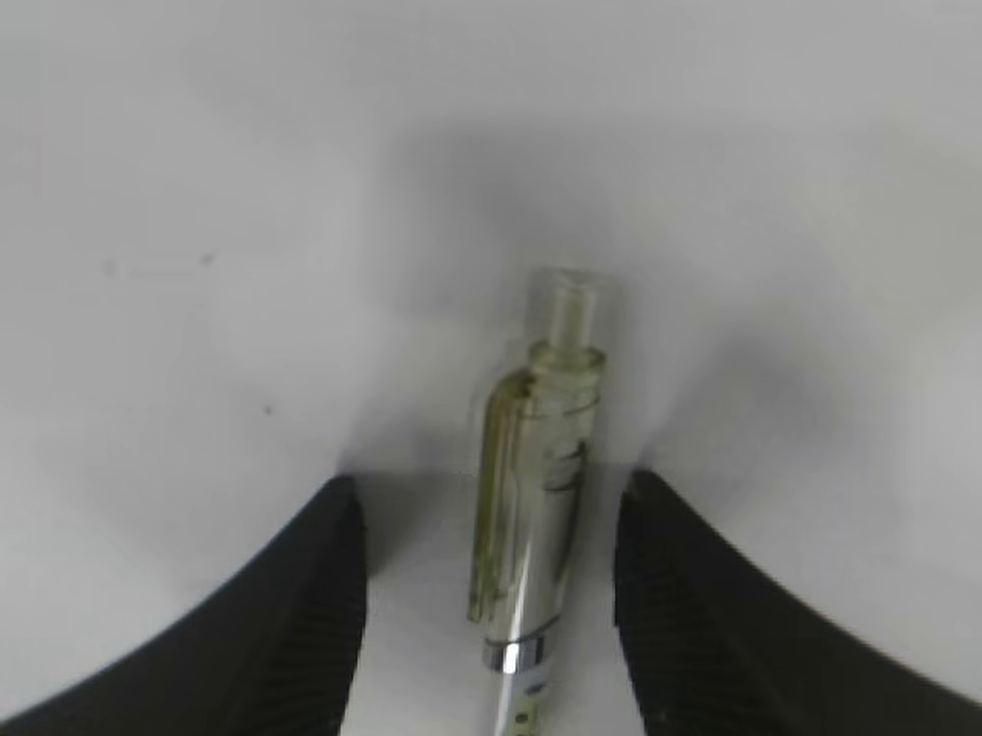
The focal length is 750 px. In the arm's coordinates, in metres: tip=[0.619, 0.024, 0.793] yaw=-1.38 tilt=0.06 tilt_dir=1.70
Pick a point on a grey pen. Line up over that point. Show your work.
Grey pen: pixel (540, 413)
Spot straight below the gripper: (486, 496)
Offset right in the image ≈ 0.007 m
Offset up in the image ≈ 0.022 m
Image right, in the arm's axes = (cos(yaw), sin(yaw)) = (cos(-1.38), sin(-1.38)) = (0.190, -0.982)
Image up, in the arm's axes = (-sin(yaw), cos(yaw)) = (0.982, 0.190)
Move = offset right × image right + offset up × image up = 0.007 × (0.190, -0.982) + 0.022 × (0.982, 0.190) = (0.023, -0.003) m
Goal = tip + move = (0.619, 0.024) + (0.023, -0.003) = (0.642, 0.021) m
Distance to move = √(0.023² + (-0.003)²) = 0.023 m
Lined up to begin with (within 0.02 m)? 0.023 ≥ 0.02, so no
